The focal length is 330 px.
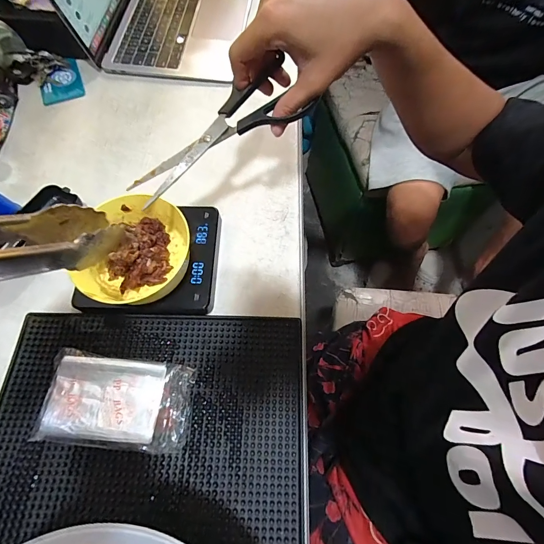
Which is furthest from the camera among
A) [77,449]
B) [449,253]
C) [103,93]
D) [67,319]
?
[449,253]

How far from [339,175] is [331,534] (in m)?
0.758

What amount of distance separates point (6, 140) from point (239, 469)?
515 mm

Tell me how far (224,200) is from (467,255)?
99.5 cm

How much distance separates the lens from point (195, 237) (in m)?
0.375

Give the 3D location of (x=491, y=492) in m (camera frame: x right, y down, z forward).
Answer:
(0.151, 0.150, 0.233)

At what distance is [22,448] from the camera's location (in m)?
0.316

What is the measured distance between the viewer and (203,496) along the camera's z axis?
0.304 metres

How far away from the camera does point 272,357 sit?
34.1 cm

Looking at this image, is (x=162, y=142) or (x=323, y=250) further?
(x=323, y=250)

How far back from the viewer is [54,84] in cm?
48.5

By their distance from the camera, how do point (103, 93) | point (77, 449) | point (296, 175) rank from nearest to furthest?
1. point (77, 449)
2. point (296, 175)
3. point (103, 93)

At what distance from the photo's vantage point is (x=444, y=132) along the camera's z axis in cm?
35.2

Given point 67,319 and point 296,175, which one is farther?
point 296,175

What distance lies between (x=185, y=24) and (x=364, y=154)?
0.474 m

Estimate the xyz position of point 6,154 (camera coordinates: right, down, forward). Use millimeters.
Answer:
(-362, -162, 437)

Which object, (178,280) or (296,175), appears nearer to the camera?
(178,280)

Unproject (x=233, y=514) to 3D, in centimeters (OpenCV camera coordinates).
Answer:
(-3.3, 20.8, 29.8)

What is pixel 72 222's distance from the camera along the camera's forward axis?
0.869 feet

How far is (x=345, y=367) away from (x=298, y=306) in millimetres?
191

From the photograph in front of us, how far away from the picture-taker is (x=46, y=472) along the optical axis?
0.309 meters

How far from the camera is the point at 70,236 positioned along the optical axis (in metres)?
0.269

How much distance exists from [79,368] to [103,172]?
0.258 m
